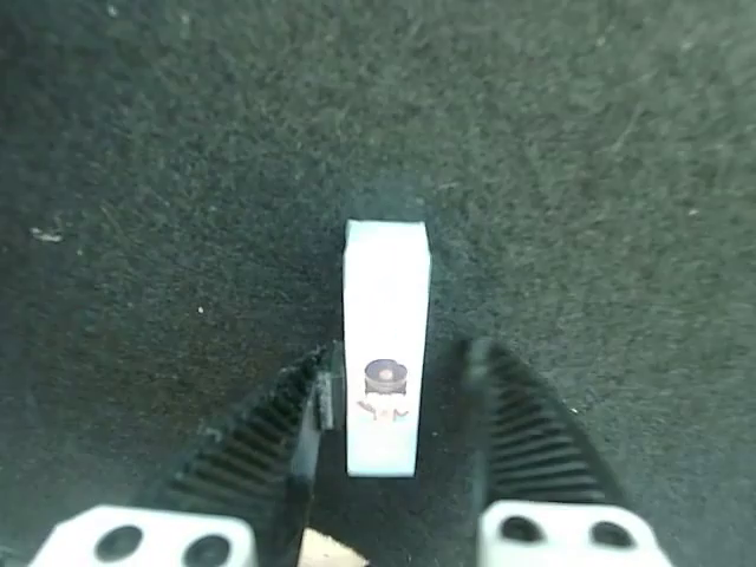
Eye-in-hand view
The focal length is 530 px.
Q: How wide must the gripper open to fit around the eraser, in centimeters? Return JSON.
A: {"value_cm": 1.7}
